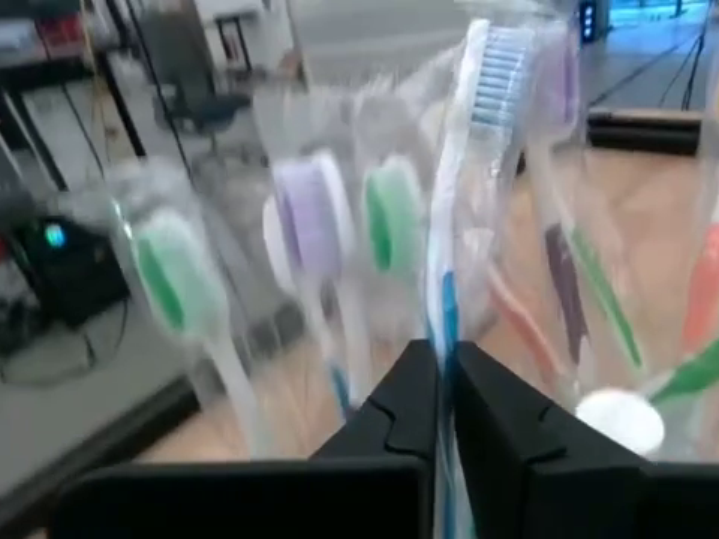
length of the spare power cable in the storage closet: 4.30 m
Distance between the blue-and-white toothbrush seen at [492, 90] and point [86, 352] please Answer: 215.6cm
At what distance from the camera does point [288, 364] appear? Answer: 31.6cm
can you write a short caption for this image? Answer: a robot gripper among colorful toothbrushes.
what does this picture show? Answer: a black gripper is holding up a toothbrush, with several other toothbrushes in clear plastic around it and a room with a chair in the background.
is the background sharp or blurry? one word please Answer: blurry
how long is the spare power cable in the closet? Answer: the spare power cable is 4.30 m long.
Can you tell how far the blue-and-white toothbrush seen at [492, 90] is from the camera? Answer: 12.3cm
camera to point [69, 388] distance pls Answer: 176.8cm
